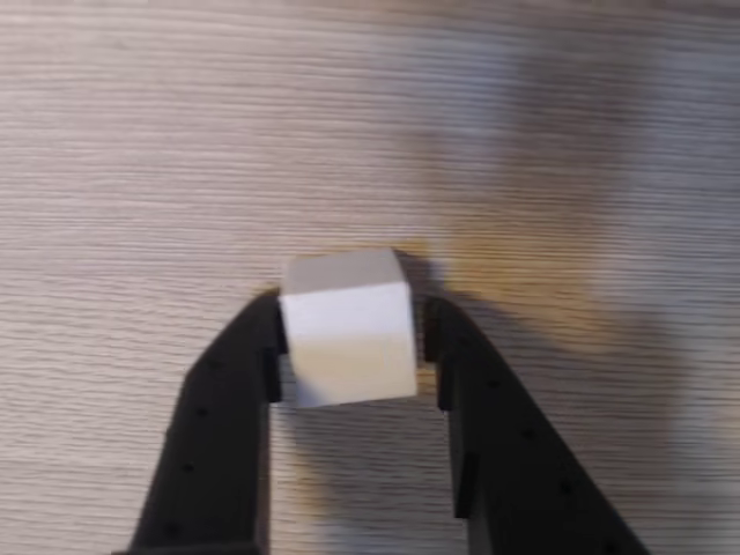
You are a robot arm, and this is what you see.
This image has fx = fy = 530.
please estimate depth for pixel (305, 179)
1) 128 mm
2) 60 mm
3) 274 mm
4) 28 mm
1

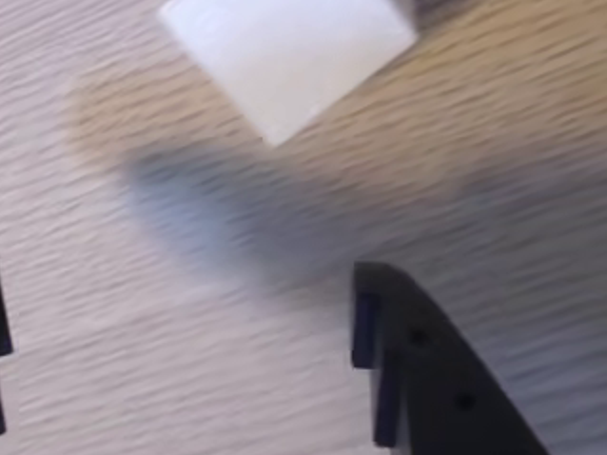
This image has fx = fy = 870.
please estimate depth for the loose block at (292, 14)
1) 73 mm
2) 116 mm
2

